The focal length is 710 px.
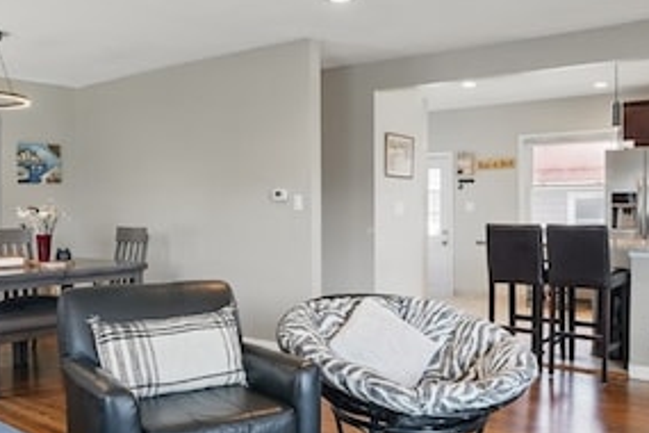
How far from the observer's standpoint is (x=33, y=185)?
6946 mm

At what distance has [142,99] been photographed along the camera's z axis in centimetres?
668

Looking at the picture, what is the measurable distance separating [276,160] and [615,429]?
2.96 metres

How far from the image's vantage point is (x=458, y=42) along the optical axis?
18.5ft

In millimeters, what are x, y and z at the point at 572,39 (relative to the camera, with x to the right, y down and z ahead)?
(1733, -1257, 5337)

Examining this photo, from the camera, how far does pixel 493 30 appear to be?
527 cm

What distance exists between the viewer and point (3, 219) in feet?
21.9

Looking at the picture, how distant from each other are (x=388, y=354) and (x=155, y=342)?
108 centimetres

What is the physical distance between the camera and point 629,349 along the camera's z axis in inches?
207

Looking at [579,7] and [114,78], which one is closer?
[579,7]

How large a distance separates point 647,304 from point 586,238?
612 mm

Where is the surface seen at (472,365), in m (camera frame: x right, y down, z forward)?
(0.63, 0.65, 3.22)

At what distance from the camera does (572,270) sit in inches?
201

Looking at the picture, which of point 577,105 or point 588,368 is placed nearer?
point 588,368

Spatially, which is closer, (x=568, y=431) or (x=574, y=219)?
(x=568, y=431)

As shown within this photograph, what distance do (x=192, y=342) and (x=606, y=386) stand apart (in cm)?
320

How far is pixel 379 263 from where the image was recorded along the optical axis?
246 inches

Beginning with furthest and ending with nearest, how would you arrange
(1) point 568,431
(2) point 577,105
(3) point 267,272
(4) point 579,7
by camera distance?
1. (2) point 577,105
2. (3) point 267,272
3. (4) point 579,7
4. (1) point 568,431

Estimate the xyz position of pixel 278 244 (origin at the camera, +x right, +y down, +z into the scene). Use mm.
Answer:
(-379, 224, 5621)

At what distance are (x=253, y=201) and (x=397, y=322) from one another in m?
2.69

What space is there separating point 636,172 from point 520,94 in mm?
1814

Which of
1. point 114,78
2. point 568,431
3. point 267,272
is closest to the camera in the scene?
point 568,431

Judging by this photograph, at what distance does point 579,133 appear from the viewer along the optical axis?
870 centimetres
